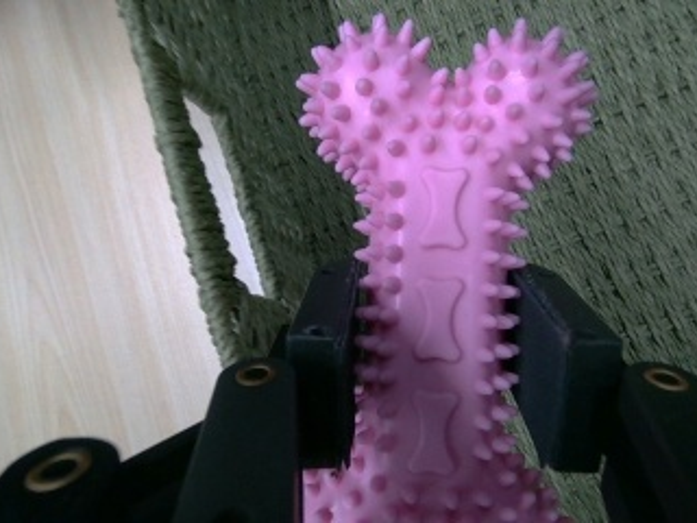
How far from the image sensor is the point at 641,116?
0.712ft

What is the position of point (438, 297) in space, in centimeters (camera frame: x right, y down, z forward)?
(1.5, 0.6, 7.6)

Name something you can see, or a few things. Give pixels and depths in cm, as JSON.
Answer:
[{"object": "toy", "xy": [445, 229], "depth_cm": 7.6}]

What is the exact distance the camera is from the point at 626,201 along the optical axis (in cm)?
21.5

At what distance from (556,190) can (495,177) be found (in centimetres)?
16.8

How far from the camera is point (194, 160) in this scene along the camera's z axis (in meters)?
0.15

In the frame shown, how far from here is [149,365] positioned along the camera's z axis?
277mm

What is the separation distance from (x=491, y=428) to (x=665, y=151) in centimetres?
20.4

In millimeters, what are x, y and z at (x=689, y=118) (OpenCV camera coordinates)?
(162, -68, 211)

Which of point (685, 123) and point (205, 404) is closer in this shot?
point (685, 123)

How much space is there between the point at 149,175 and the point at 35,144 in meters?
0.09

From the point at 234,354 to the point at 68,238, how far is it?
224mm

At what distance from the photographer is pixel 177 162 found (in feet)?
0.47

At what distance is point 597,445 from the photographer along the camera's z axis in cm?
6.7

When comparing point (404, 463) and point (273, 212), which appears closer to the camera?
point (404, 463)

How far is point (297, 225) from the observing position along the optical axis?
24.3 cm

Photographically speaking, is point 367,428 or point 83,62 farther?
point 83,62

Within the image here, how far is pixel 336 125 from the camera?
3.30 inches
